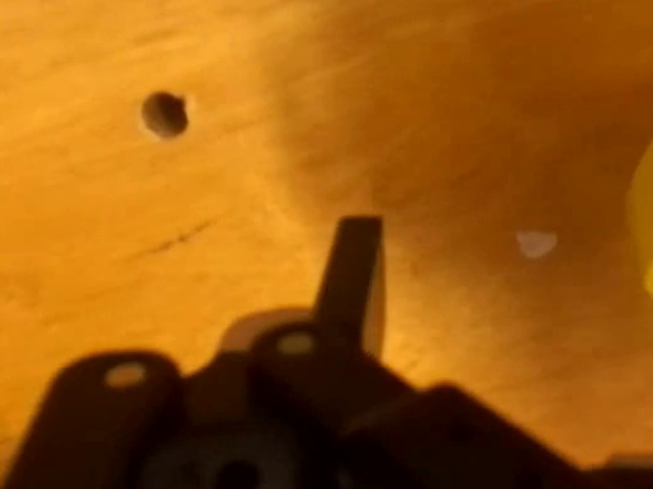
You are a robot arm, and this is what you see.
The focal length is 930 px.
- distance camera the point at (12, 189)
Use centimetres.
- It's 20.1 centimetres away.
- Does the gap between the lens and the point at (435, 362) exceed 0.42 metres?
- no
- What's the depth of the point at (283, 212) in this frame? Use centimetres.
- Somewhere near 18.8 centimetres.
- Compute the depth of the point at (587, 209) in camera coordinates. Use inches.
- Around 6.7 inches.
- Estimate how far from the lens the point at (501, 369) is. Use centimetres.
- 19.0 centimetres.
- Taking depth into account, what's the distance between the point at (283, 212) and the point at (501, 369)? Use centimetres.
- Roughly 5.5 centimetres.
